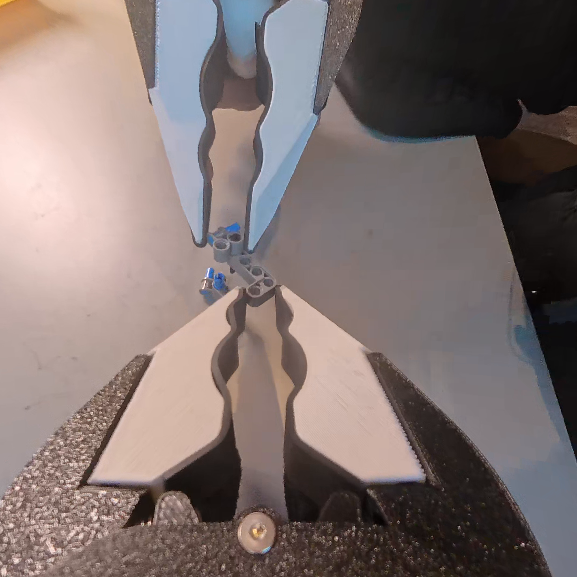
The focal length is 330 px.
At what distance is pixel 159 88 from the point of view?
5.59 inches

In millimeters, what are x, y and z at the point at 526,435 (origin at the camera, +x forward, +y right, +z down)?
(181, 129, 83)

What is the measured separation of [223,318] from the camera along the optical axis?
11.0cm

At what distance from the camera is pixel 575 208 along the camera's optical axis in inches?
9.23

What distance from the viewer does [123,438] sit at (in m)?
0.065

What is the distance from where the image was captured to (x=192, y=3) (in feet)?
0.460

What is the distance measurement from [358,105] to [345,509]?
29.9 centimetres

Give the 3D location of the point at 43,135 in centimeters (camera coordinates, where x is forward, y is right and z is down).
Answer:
(22.4, -16.8, -10.1)

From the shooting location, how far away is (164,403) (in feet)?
0.247

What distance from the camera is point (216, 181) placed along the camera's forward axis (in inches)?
9.19

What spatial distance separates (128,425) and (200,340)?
35 mm

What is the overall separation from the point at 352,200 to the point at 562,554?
0.229 meters

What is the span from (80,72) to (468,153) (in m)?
0.318

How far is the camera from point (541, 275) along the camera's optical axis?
9.06 inches

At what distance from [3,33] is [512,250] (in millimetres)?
427

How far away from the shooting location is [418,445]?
6.9cm

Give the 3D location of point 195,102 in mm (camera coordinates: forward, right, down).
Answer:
(144, -40, -76)
